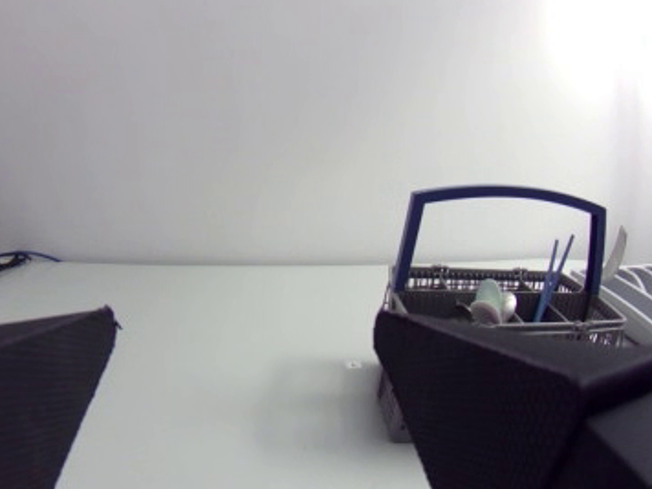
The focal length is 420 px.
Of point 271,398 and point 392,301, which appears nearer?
point 392,301

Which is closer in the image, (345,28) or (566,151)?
(345,28)

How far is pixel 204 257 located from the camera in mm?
785

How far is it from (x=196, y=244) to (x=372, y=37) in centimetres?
53.9

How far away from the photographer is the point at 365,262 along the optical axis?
2.834 feet

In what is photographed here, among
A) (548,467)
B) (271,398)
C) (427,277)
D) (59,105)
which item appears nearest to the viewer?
(548,467)

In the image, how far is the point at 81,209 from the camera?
2.313ft

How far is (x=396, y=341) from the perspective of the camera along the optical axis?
0.107m

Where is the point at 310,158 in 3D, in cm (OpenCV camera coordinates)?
(-2.8, -16.4, 78.1)

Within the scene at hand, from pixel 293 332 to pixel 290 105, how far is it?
16.95 inches

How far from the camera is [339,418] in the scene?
369 millimetres

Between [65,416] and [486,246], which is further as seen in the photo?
[486,246]

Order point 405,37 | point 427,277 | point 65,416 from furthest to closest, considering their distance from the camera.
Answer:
point 405,37
point 427,277
point 65,416

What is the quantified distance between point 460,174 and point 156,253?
655 millimetres

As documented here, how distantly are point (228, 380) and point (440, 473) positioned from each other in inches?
14.45

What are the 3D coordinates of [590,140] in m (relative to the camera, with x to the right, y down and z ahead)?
(0.733, -0.258, 0.936)

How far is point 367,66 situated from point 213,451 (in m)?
0.711

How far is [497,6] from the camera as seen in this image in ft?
2.588

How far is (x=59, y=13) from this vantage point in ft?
1.939

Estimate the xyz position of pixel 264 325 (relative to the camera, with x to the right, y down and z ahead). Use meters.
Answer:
(-0.080, 0.109, 0.549)

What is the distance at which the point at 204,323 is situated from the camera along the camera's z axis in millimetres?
536

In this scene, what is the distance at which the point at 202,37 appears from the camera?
675mm

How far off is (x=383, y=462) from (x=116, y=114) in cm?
71.2
